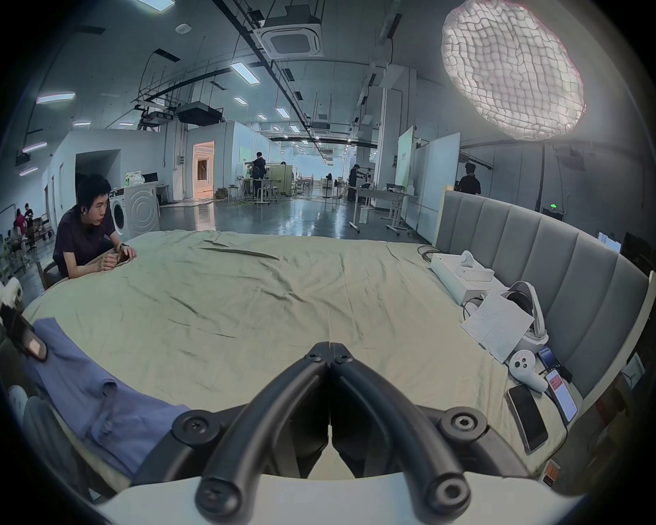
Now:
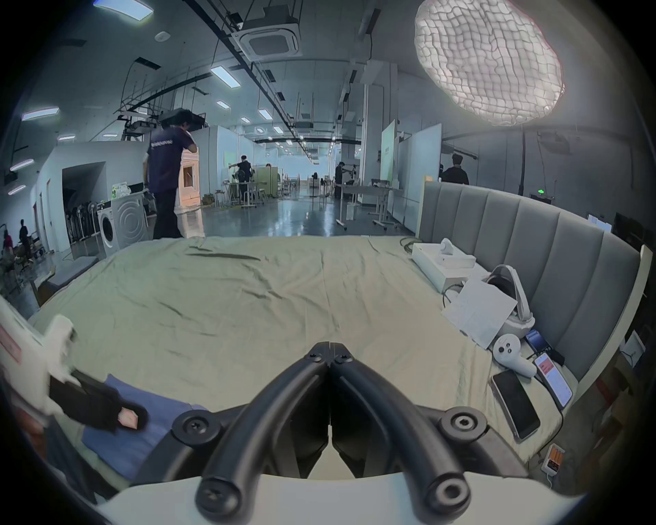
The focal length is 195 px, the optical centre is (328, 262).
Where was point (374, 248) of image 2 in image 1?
[393, 255]
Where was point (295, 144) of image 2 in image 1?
[310, 144]
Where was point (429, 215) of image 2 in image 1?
[448, 225]
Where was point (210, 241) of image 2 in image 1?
[225, 236]
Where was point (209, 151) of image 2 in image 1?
[225, 145]
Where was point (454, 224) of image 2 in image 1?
[474, 236]
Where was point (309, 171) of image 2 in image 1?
[323, 172]
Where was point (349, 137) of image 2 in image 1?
[365, 140]
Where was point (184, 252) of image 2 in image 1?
[199, 246]
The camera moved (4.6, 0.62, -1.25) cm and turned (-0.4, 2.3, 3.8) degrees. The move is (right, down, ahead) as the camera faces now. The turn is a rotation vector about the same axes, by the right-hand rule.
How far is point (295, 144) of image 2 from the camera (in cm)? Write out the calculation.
Same point in image 1: (310, 144)
Lens distortion: too large to triangulate
Depth ≈ 621.5 cm
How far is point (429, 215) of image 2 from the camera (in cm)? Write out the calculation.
Same point in image 1: (448, 225)
Lens distortion: too large to triangulate
Depth ≈ 96.9 cm
